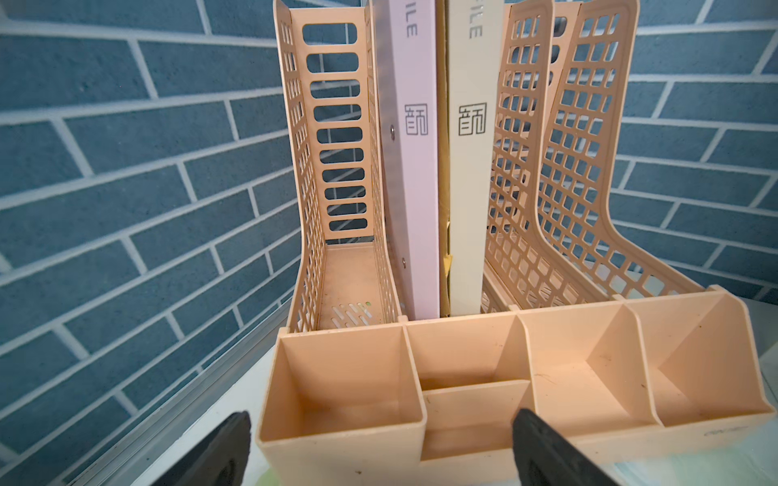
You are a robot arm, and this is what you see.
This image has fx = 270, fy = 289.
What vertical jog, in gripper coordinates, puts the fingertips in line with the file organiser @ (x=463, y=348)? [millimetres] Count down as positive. 52
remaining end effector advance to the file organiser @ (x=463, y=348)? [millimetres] 81
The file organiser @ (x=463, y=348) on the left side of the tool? nope
